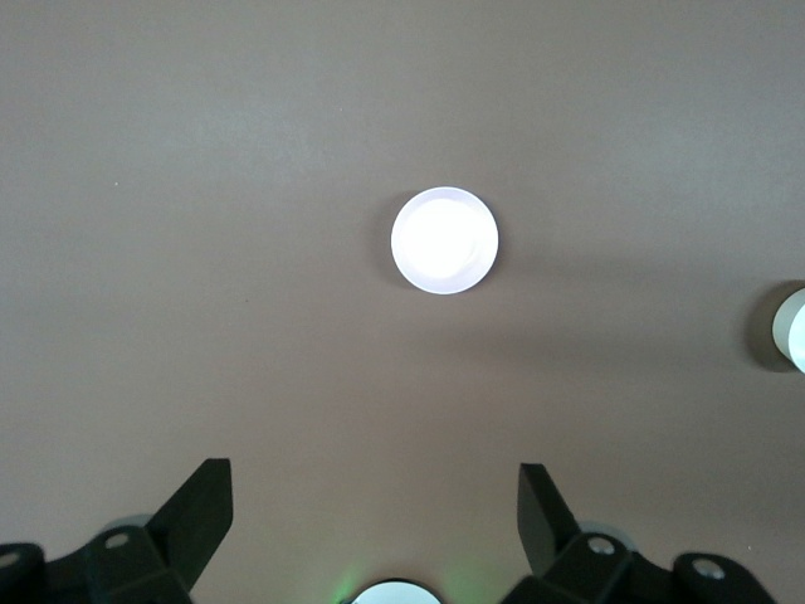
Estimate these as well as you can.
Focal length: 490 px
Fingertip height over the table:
0.445 meters
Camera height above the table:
0.592 meters
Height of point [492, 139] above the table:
0.000 meters
